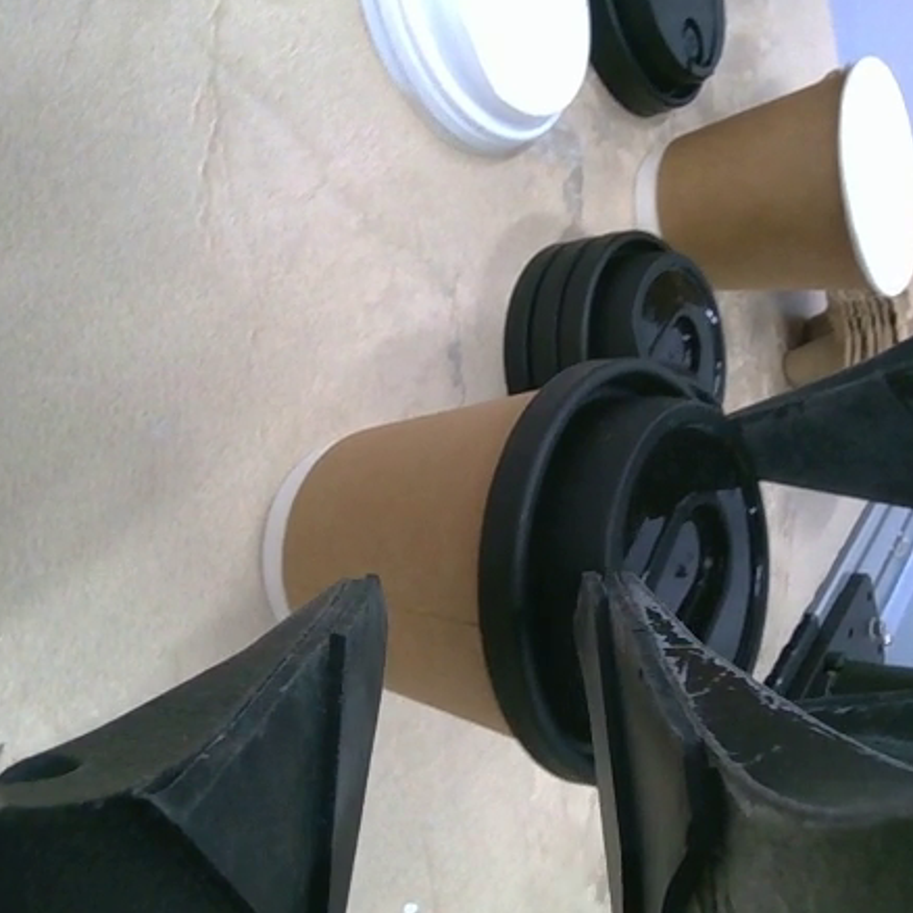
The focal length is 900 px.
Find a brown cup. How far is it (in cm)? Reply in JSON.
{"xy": [782, 192], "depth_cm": 32.2}
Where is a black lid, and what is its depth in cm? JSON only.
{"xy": [622, 486], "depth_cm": 16.0}
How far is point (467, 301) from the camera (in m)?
0.286
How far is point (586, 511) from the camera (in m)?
0.159
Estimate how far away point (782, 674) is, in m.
0.476
